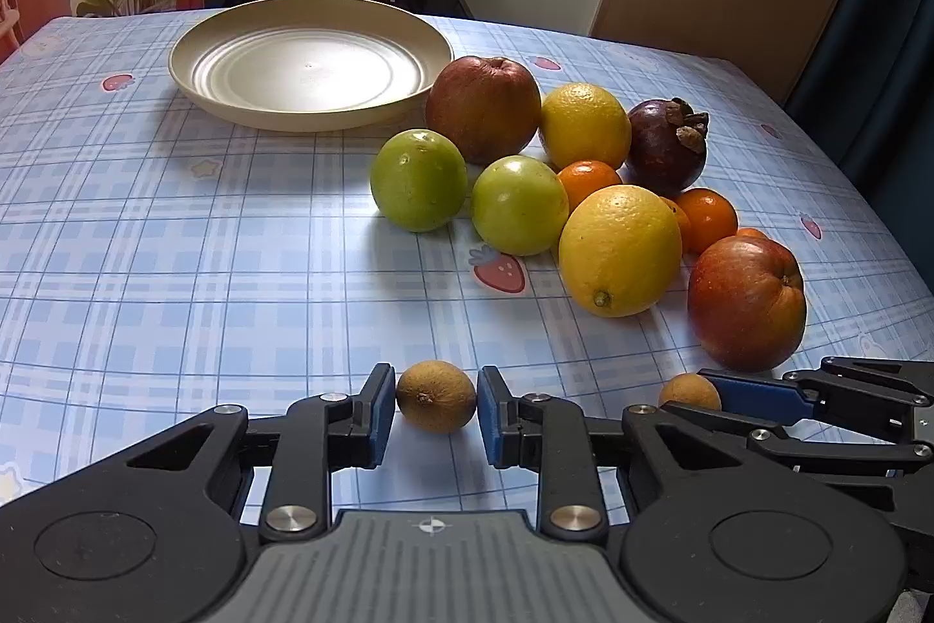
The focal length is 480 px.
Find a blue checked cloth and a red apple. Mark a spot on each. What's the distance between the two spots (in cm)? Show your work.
Blue checked cloth: pixel (132, 259), depth ≈ 19.3 cm
Red apple: pixel (484, 102), depth ≈ 24.1 cm
Offset across the image ≈ 18.5 cm
Depth offset = 24.1 − 19.3 = 4.8 cm
Distance = √(offset across the image² + depth offset²) = √(18.5² + 4.8²) = 19.1 cm
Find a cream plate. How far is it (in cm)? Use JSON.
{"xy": [298, 64], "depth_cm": 31.5}
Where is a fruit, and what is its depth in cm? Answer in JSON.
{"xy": [621, 242], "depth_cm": 18.0}
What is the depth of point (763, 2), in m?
0.473
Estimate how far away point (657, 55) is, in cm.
48.3
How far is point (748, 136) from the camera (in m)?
0.390
